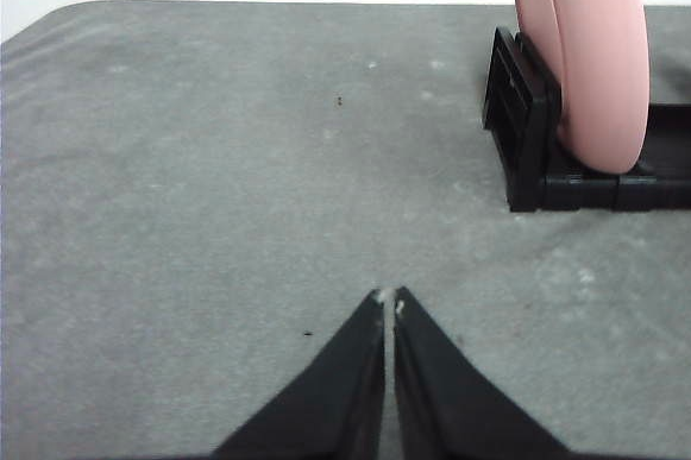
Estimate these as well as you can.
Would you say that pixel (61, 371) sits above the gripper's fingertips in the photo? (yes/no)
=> No.
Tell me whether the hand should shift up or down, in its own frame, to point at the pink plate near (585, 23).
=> Move up.
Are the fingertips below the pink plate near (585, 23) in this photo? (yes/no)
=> Yes.
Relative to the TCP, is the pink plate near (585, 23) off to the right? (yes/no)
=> yes
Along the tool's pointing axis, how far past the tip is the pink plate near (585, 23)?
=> 6.3 inches from the fingertips.
